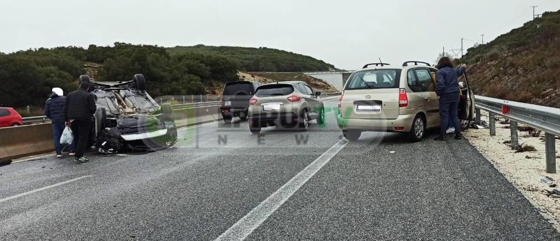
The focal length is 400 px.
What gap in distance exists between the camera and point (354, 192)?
195 inches

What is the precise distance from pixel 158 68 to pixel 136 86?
5705cm

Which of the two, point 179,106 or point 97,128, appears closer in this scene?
point 97,128

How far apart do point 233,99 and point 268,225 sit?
1297cm

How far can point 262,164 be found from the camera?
7096mm

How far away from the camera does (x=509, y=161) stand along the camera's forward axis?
21.5 feet

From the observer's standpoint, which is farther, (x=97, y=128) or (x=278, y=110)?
(x=278, y=110)

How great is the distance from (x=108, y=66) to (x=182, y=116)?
5230cm

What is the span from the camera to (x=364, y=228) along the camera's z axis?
3697mm

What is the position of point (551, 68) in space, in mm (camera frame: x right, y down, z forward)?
(13299, -2526, 19643)

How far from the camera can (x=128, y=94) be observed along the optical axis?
1047 cm

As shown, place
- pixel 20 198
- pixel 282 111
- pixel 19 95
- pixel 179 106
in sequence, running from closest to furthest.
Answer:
pixel 20 198, pixel 282 111, pixel 179 106, pixel 19 95

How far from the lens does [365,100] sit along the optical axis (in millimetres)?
8800

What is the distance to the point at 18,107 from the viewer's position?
44.9 m

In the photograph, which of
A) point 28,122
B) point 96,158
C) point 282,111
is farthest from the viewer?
point 28,122

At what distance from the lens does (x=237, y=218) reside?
161 inches

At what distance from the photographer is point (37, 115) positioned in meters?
35.3

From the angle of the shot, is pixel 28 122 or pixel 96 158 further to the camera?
pixel 28 122

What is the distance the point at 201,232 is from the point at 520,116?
6.12m

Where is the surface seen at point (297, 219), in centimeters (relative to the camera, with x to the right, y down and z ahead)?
(18, 98, 399)

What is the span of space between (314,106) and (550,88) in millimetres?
11207

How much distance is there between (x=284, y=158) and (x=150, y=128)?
3.54 meters

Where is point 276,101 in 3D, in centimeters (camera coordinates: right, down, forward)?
(-10, -55, 1175)
